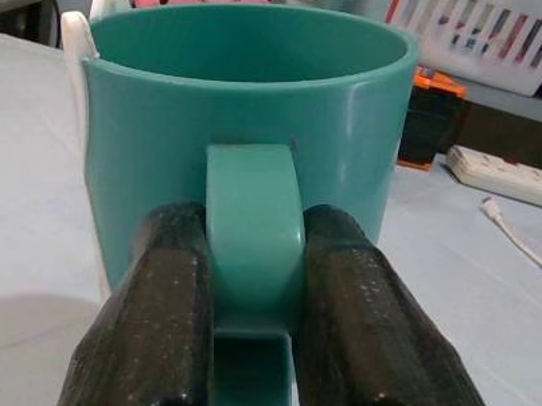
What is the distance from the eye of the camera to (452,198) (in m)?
0.486

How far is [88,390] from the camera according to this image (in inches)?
2.23

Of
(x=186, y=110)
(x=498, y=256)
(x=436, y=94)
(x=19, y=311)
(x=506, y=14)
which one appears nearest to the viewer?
(x=186, y=110)

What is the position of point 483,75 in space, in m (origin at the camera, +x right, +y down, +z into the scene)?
(0.216, -0.130, 0.583)

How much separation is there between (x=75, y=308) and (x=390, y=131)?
0.155 meters

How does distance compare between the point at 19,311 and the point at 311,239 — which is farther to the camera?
the point at 19,311

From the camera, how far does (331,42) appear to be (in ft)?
0.550

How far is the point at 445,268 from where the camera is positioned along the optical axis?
0.361 meters

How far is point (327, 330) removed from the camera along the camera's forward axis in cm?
6.6

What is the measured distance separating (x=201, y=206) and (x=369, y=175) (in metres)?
0.041

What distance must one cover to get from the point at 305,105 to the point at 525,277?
0.342m

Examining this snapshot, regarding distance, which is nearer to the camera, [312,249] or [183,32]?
[312,249]

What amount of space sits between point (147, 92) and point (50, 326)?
0.140m

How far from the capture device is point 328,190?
0.110 m

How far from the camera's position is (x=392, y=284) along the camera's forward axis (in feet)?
0.232

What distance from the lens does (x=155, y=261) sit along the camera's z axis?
0.071m

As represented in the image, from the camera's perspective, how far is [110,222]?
129 mm

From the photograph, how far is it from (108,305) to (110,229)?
6.8cm

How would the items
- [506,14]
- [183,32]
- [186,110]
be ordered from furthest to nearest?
[506,14] > [183,32] > [186,110]

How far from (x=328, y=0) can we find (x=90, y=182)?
46.5cm

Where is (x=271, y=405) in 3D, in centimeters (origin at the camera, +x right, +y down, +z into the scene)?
(0.0, 3.4, 9.1)

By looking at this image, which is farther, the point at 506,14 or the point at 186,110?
the point at 506,14

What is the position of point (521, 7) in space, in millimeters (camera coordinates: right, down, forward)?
(239, -188, 553)
